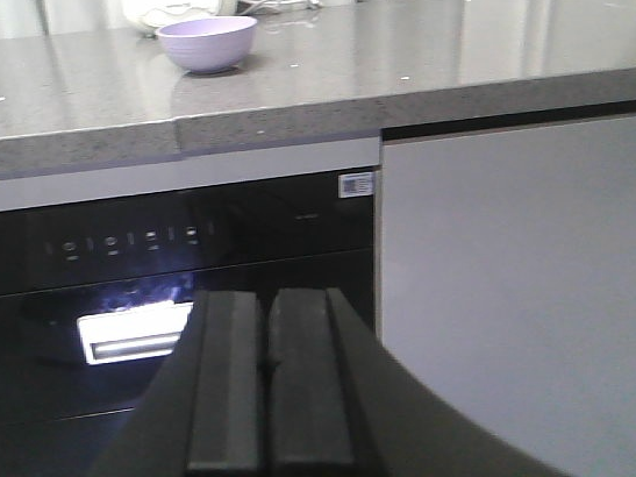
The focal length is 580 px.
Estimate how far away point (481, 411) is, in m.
0.83
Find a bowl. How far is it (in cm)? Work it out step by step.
Location: (208, 45)
Edge pixels: (162, 44), (251, 44)
Apparent size = 251 - 162 = 89 px
Physical size ≈ 11.5 cm
Distance = focal length · physical size / apparent size = 580 · 11.5 / 89 = 74.9 cm
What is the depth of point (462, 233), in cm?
70.7
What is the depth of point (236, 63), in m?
0.77
